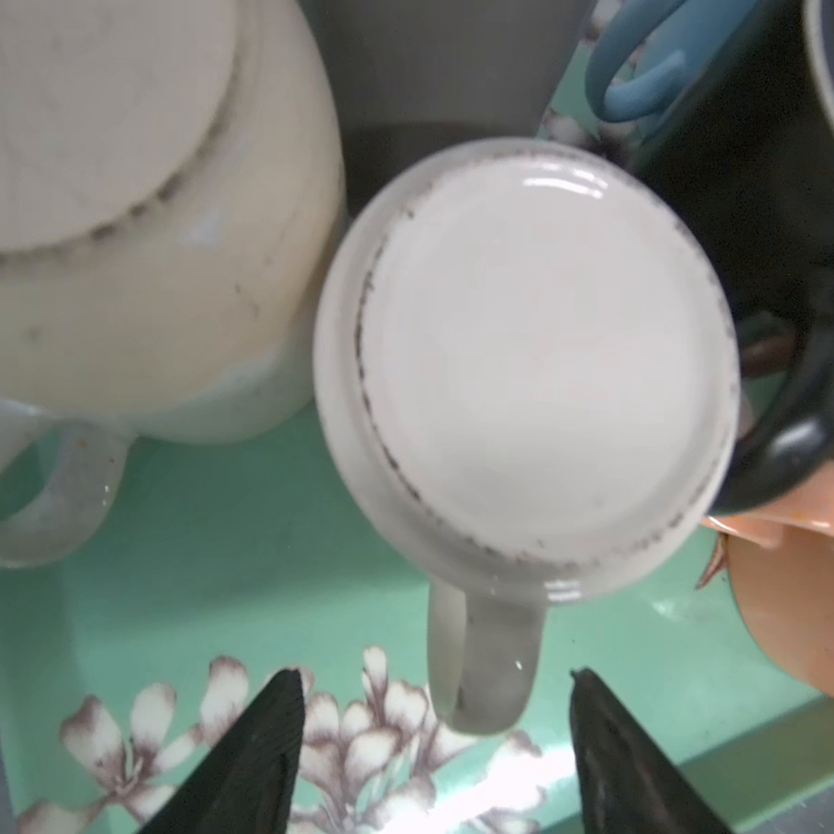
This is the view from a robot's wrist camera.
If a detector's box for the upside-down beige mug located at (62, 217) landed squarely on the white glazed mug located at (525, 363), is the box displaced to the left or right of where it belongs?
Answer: right
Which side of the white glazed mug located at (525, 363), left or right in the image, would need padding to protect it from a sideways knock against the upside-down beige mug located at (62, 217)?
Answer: left
